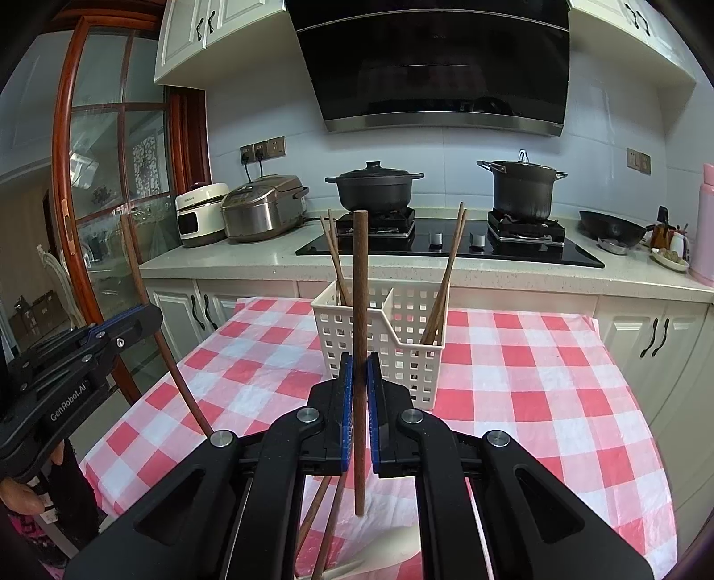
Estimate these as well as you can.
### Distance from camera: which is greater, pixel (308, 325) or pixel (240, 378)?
Pixel (308, 325)

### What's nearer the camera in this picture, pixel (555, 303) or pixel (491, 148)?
Pixel (555, 303)

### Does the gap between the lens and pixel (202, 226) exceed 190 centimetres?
No

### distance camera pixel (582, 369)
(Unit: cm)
~32.9 centimetres

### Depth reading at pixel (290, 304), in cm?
~64.3 centimetres

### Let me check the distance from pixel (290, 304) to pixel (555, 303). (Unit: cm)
~60.7 centimetres

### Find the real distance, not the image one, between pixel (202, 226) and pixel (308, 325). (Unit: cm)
~71.4 centimetres

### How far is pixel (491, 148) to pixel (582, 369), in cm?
~88.0 centimetres

